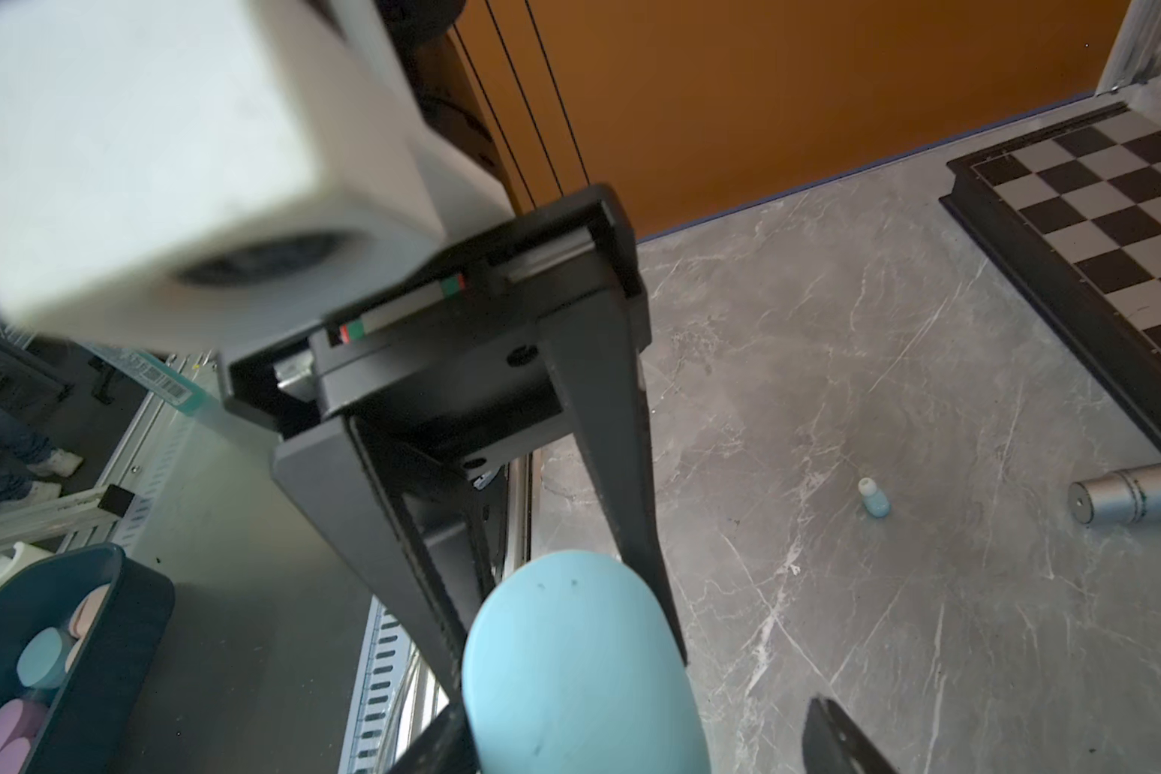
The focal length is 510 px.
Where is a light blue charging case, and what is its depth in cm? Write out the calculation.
Position in the image: (582, 724)
Edges: (478, 757), (697, 707)
Size in pixels = √((697 - 478)² + (757 - 707)²) = 225 px
Physical size ≈ 4.1 cm
Depth = focal length · physical size / size in pixels = 510 · 4.1 / 225 = 9.3 cm
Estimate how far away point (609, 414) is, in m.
0.111
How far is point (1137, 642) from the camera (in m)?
0.288
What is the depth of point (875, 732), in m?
0.298
